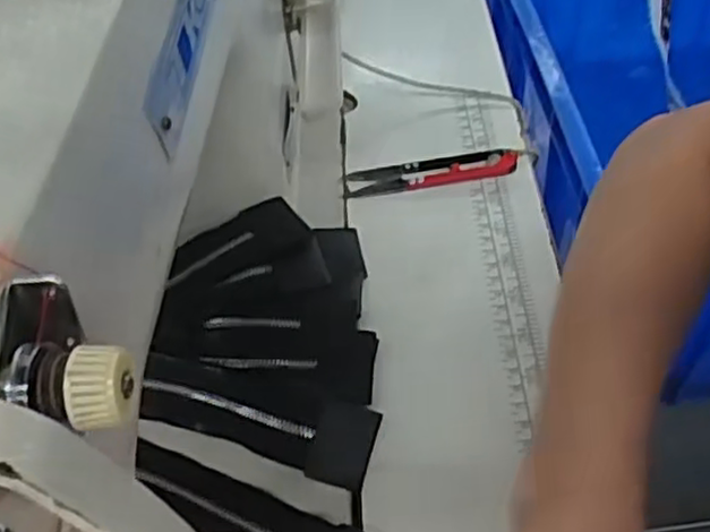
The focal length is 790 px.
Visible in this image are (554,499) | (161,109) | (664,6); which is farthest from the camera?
(664,6)

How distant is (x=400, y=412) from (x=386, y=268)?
0.301 feet

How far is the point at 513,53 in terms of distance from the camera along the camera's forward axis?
2.629 ft

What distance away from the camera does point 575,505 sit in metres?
0.28

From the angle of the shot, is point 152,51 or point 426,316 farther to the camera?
point 426,316

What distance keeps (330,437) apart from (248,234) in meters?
0.11

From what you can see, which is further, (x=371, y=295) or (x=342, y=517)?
(x=371, y=295)

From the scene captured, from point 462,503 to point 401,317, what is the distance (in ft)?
0.35

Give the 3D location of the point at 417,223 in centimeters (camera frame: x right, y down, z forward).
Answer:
(3.6, -2.4, 45.7)

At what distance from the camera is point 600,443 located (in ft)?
0.97

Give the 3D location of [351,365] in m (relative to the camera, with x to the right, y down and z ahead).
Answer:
(-0.002, 0.046, 0.365)

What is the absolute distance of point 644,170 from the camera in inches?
15.04

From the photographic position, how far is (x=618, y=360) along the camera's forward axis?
0.32 metres

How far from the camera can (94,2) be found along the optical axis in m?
0.22

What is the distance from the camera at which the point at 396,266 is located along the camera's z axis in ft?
1.42

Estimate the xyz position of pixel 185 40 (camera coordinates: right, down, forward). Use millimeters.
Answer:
(-55, -73, 259)

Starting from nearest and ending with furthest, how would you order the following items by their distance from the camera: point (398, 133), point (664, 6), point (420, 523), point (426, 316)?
point (420, 523) → point (426, 316) → point (398, 133) → point (664, 6)

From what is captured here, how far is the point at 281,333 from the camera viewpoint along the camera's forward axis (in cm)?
37.4

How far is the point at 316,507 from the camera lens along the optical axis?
0.34 m

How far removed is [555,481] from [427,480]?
0.07m

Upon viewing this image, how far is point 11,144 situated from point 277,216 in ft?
0.79

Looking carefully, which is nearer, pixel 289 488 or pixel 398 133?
pixel 289 488

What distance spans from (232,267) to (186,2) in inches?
6.17
